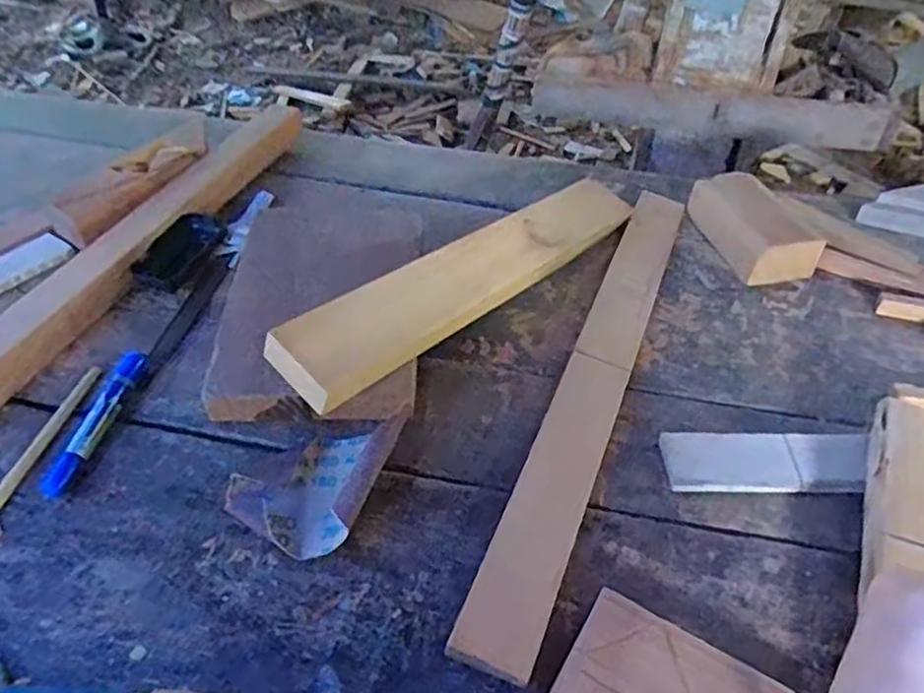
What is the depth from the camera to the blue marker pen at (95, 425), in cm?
53.0
